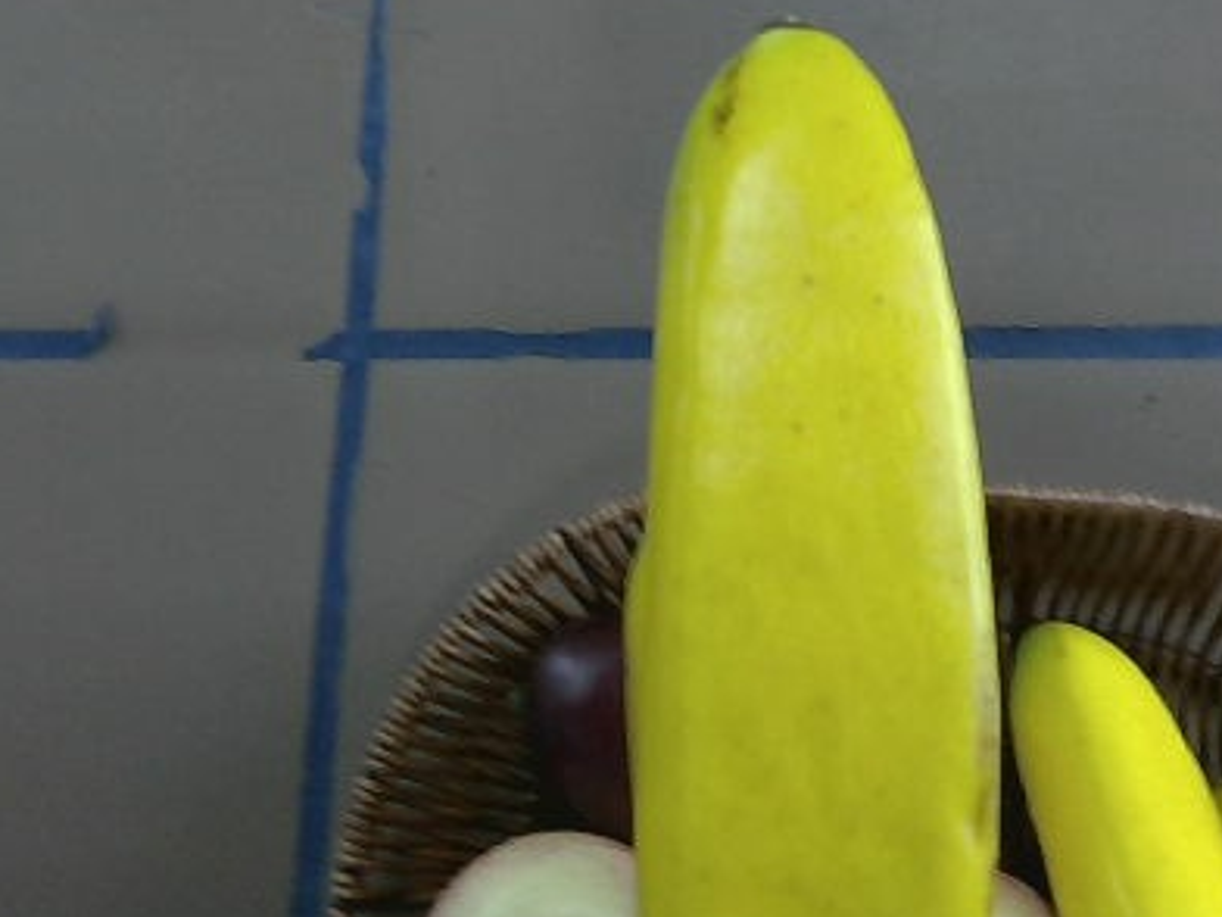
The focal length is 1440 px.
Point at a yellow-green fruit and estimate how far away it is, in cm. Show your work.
Position in the image: (812, 628)
Edges: (646, 542), (986, 542)
Apparent span = 986 - 646 = 340 px
Actual span ≈ 2.9 cm
Depth = focal length · actual span / apparent span = 1440 · 2.9 / 340 = 12.3 cm
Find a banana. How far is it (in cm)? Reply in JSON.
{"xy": [1158, 915], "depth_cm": 30.8}
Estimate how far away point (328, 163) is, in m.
0.478
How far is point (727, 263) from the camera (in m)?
0.129
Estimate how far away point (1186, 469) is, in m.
0.414
